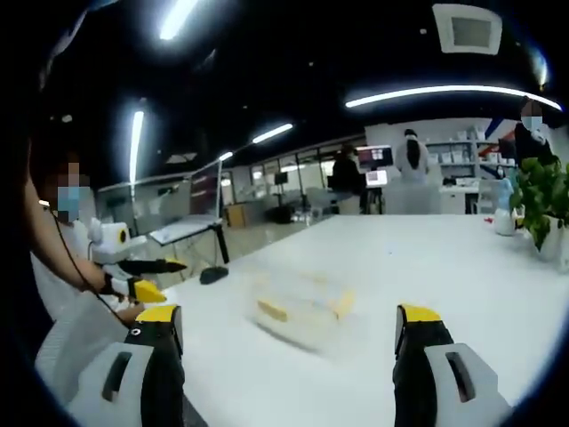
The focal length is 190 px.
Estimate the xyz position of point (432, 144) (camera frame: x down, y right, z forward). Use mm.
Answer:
(-1939, 3761, 3519)

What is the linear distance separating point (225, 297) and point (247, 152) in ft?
17.927

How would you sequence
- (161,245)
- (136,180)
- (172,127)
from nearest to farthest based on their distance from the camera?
(161,245) < (172,127) < (136,180)

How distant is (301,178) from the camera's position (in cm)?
526.5

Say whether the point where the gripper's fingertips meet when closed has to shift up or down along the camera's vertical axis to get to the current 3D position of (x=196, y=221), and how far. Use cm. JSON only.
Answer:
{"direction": "up", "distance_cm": 4.8}

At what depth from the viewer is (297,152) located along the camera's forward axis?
5.306 meters

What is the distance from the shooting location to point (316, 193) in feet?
11.886

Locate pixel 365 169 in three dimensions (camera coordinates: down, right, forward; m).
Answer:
(-0.857, 1.348, 2.962)

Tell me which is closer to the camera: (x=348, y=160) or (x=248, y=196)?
(x=348, y=160)

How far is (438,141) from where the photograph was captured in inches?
136.00

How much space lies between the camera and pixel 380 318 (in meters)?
0.263

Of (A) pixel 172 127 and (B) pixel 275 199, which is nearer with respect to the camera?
(A) pixel 172 127

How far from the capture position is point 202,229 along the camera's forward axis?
2.111 feet

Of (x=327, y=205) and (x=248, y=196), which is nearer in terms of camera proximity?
(x=327, y=205)

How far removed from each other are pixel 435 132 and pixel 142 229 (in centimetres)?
817.4

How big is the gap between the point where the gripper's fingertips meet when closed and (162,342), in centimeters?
9.8

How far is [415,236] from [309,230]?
1.727 feet

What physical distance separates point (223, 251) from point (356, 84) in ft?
11.724

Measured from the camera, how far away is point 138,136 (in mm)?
2397

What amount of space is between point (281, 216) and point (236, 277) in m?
4.503

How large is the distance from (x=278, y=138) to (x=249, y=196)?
1961 mm

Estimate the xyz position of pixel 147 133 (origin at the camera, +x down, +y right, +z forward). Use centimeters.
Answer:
(-173.1, -283.1, 274.0)

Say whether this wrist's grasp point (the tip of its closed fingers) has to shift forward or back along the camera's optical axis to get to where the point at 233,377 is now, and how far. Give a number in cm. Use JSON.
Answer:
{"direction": "forward", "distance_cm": 5.7}

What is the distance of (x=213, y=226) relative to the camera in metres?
0.670

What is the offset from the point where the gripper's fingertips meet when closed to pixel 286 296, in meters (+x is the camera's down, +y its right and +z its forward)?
(0.116, -0.012, 0.267)

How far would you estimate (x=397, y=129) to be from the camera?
14.024ft

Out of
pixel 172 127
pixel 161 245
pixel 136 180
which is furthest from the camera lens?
pixel 136 180
